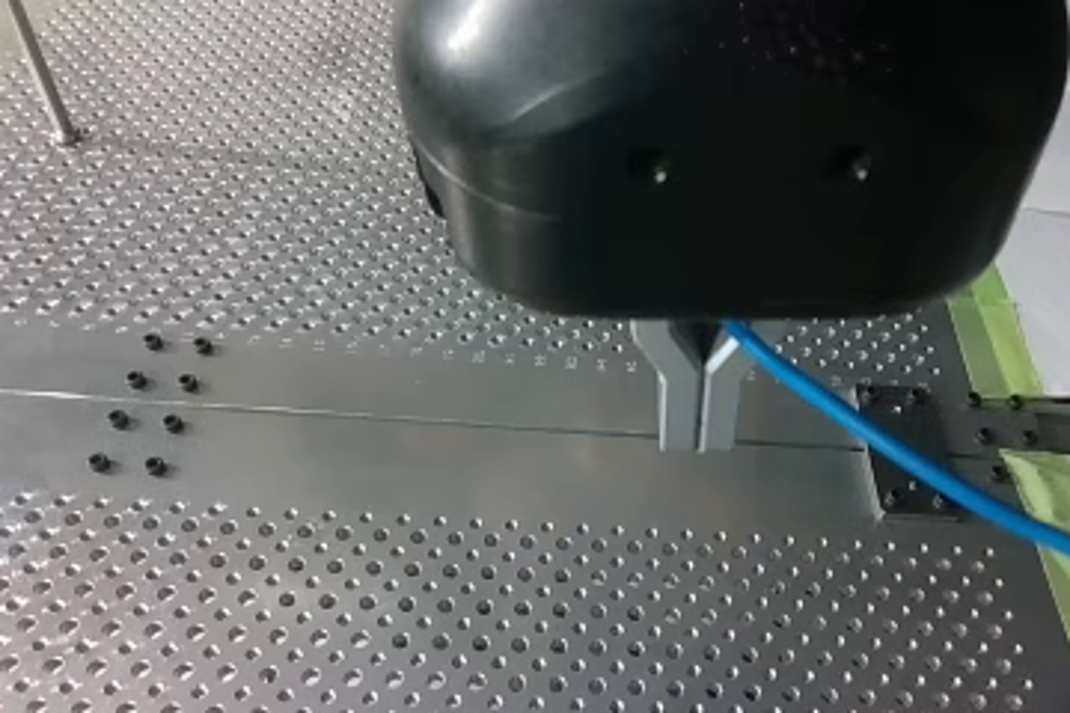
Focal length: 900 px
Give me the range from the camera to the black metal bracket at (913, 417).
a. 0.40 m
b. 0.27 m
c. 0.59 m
c. 0.59 m

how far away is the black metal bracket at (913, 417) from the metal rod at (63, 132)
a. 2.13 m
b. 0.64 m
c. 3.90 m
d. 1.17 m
b. 0.64 m

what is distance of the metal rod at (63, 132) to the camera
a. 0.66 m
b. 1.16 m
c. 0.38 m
a. 0.66 m

